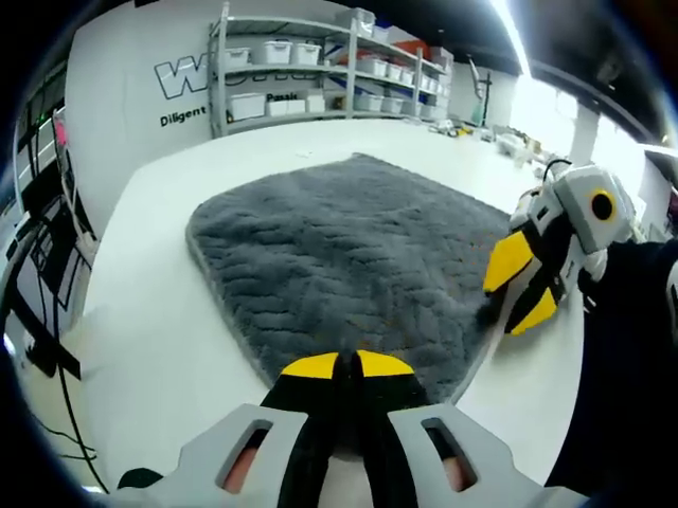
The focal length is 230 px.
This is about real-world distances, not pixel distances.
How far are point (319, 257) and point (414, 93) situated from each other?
4.013 m

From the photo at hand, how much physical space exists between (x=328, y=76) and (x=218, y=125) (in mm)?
1759

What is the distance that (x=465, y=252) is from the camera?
20.9 centimetres

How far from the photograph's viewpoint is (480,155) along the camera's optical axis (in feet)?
2.454

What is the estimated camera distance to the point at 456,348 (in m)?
0.133

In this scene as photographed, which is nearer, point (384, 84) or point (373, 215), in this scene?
point (373, 215)

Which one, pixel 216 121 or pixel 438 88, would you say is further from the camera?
pixel 438 88

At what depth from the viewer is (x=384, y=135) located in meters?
0.743

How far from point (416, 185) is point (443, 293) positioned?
23.3 centimetres

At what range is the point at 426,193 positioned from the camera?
0.325 m

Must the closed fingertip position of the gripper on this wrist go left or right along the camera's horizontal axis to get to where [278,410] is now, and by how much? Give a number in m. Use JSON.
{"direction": "left", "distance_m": 0.018}

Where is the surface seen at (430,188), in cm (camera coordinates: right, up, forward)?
(14.4, 10.6, 34.0)

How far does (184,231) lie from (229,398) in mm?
215

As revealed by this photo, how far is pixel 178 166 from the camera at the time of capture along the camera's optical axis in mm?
463

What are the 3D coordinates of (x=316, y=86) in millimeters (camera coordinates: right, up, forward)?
(-366, 2299, 2459)

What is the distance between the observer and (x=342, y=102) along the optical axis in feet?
8.816

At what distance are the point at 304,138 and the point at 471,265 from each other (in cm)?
62.4

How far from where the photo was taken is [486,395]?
10.5 centimetres

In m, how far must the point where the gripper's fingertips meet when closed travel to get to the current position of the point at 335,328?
0.019

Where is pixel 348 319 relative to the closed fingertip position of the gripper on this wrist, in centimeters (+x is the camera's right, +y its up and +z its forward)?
(0.6, 0.5, 2.6)

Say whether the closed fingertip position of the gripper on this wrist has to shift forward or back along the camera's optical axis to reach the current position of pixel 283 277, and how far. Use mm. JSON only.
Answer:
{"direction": "forward", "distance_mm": 50}

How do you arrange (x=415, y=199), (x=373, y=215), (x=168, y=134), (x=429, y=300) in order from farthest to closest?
(x=168, y=134) → (x=415, y=199) → (x=373, y=215) → (x=429, y=300)

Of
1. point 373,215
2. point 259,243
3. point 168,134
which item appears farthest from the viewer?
point 168,134

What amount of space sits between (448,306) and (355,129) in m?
0.850

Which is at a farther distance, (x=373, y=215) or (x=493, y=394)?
(x=373, y=215)

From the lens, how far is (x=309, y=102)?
2231 mm

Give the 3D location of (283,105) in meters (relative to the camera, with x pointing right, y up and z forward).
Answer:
(-0.662, 1.648, 2.052)
